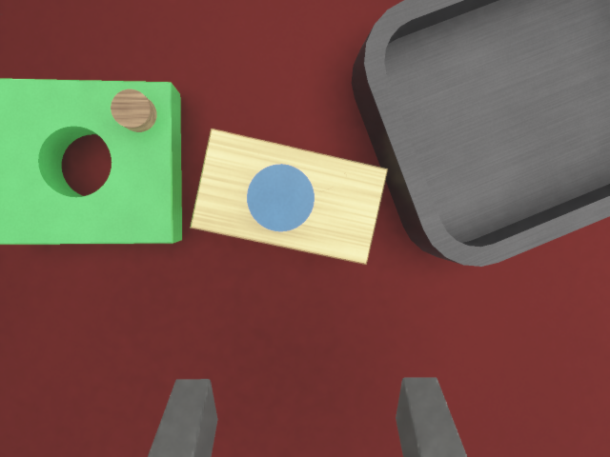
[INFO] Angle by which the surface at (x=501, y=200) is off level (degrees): 0
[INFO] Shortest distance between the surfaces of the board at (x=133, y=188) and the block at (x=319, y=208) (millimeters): 8
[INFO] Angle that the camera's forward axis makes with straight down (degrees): 5
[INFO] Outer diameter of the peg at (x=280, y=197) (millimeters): 18
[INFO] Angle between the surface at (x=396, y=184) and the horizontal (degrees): 90
